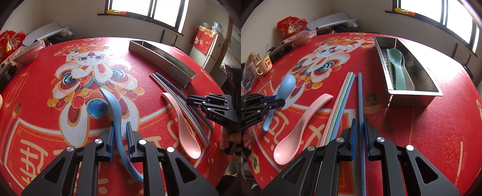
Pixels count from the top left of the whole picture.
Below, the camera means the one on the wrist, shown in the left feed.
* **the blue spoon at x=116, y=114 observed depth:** 11.9 centimetres
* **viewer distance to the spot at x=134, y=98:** 17.2 centimetres
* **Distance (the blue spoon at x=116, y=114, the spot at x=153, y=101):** 9.2 centimetres
